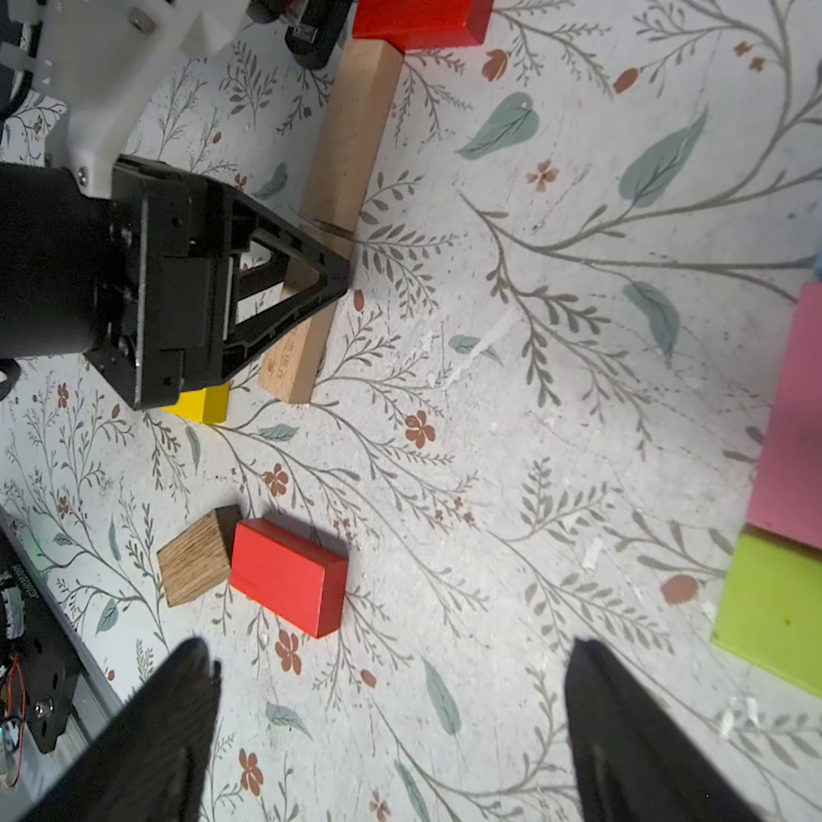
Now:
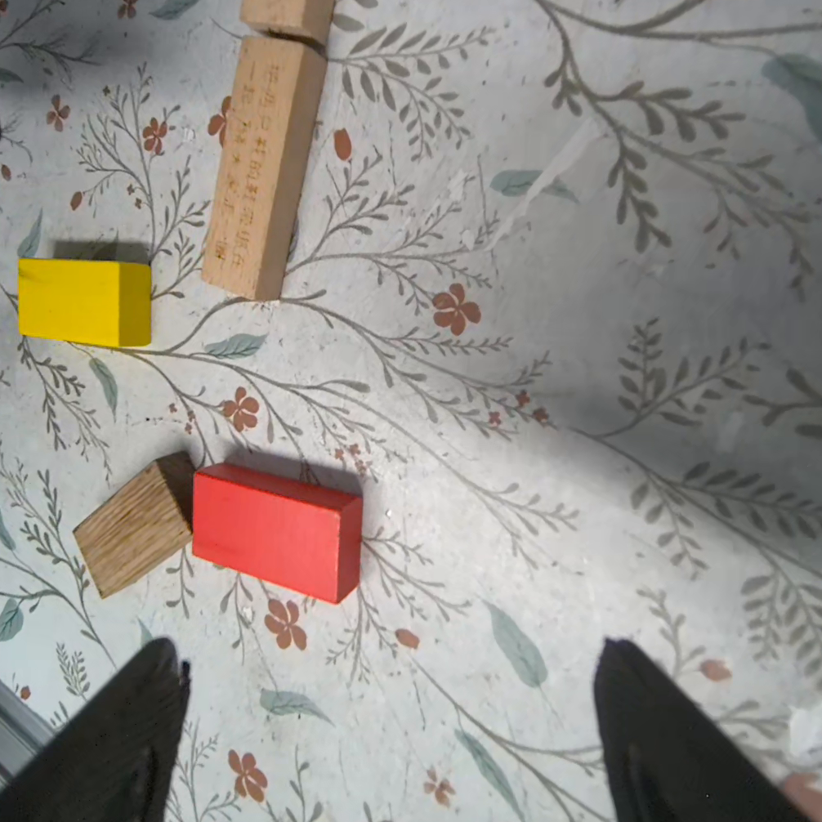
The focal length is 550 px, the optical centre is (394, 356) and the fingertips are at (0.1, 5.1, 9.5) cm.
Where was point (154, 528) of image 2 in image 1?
[207, 559]
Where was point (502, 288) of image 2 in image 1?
[450, 418]
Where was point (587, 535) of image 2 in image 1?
[494, 617]
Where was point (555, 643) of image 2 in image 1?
[467, 701]
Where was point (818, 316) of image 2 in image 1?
[654, 474]
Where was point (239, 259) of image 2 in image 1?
[281, 373]
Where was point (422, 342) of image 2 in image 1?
[396, 450]
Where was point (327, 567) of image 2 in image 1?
[315, 610]
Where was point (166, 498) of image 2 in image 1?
[217, 538]
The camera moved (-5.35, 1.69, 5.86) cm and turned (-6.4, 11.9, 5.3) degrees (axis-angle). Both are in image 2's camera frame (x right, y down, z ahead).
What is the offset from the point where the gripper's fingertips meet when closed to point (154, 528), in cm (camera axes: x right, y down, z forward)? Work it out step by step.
Same point in image 1: (207, 559)
Lens distortion: small
With the camera's turn undone = (207, 559) rotated by (6.4, -11.9, -5.3) degrees = (97, 530)
Disparity in x = 97 - 154 = -57 px
Pixels from centre = 97 - 394 = -297 px
Depth = (focal length * move right - pixels from centre * move ahead) / disparity = (550 * (-5.35) - (-297) * 5.86) / (-57) = (-2942.5 - (-1740.42)) / (-57) = -1202.08 / (-57) = 21.1 cm
Right of the camera ≈ -9.2 cm
Down from the camera ≈ 6.2 cm
Offset = (right, down, depth) - fingertips = (-9.2, 6.2, 21.1) - (0.1, 5.1, 9.5) = (-9.3, 1.1, 11.6) cm
Would the fingertips close on that exact spot? no
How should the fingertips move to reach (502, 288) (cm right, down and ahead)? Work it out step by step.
Same point in image 1: (450, 418)
Lens distortion: small
With the camera's turn undone = (450, 418) rotated by (6.4, -11.9, -5.3) degrees = (338, 356)
Disparity in x = 338 - 502 = -164 px
Pixels from centre = 338 - 394 = -56 px
Depth = (focal length * move right - pixels from centre * move ahead) / disparity = (550 * (-5.35) - (-56) * 5.86) / (-164) = (-2942.5 - (-328.16)) / (-164) = -2614.34 / (-164) = 15.9 cm
Right of the camera ≈ 3.1 cm
Down from the camera ≈ -1.8 cm
Offset = (right, down, depth) - fingertips = (3.1, -1.8, 15.9) - (0.1, 5.1, 9.5) = (3.0, -6.9, 6.4) cm
Would the fingertips close on that exact spot? no
